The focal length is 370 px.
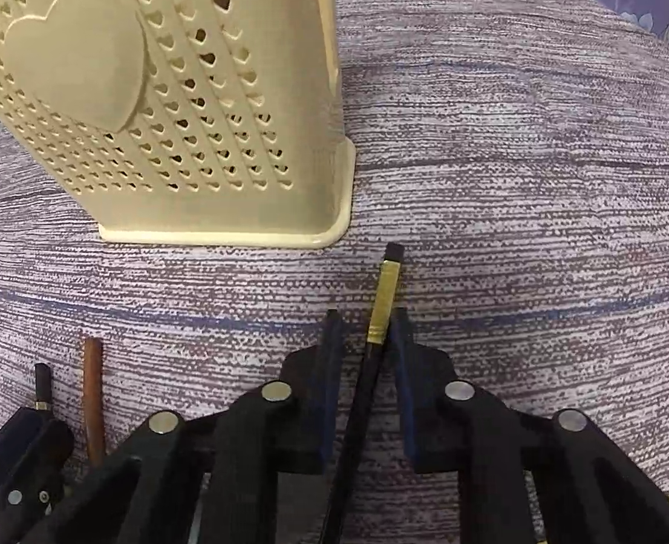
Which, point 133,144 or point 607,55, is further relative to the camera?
point 607,55

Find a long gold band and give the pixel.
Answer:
(387, 294)

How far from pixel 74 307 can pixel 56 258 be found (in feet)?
0.129

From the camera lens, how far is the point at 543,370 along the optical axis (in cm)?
11.4

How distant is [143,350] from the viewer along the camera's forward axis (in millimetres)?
138

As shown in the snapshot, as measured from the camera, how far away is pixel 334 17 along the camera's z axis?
0.339 ft

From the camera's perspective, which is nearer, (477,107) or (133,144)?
(133,144)

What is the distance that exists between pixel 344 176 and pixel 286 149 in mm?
53

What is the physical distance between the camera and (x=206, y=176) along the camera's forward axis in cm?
11.8

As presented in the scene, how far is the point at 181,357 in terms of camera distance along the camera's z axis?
0.444 feet

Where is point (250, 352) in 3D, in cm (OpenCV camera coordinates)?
(-3.1, 3.0, 13.3)

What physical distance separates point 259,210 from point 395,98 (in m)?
0.106

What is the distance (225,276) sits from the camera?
0.149 meters

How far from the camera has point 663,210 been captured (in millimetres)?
130

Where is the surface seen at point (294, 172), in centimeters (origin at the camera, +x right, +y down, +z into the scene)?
(-1.3, -3.1, 11.3)

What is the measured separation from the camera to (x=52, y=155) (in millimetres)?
111

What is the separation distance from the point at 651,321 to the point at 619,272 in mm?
27
